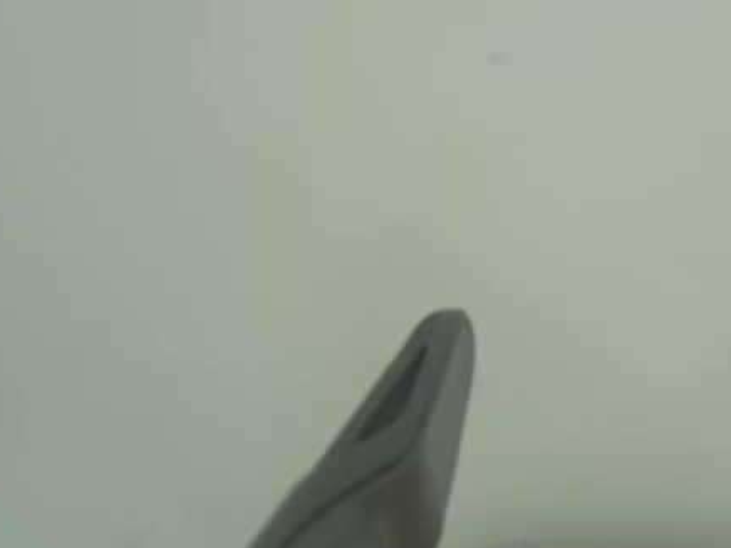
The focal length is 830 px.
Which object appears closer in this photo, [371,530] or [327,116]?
[371,530]

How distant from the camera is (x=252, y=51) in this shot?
48.3cm

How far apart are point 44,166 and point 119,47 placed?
0.297ft

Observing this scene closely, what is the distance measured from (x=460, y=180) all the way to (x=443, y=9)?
0.310 feet

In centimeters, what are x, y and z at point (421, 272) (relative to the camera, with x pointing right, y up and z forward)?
(3.5, 0.1, 51.7)

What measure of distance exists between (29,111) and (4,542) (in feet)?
1.13

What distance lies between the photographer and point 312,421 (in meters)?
0.58

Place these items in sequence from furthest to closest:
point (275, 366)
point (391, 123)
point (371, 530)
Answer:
point (275, 366)
point (391, 123)
point (371, 530)

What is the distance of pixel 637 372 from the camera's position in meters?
0.51

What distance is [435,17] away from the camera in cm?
45.1

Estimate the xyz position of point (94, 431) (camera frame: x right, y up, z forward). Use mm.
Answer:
(-178, -108, 628)

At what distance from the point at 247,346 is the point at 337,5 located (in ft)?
0.74

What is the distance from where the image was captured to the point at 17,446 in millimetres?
648

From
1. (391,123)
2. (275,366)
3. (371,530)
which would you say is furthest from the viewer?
(275,366)

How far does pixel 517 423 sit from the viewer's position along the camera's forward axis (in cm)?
55.0

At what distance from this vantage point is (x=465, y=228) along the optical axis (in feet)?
1.64

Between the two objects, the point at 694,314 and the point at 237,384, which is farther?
the point at 237,384

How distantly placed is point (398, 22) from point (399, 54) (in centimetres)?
1.7

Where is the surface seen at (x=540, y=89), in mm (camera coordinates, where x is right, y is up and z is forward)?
(95, 102, 453)

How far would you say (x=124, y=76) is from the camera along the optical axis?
508mm

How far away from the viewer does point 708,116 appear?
1.421 feet

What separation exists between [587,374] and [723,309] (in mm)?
98
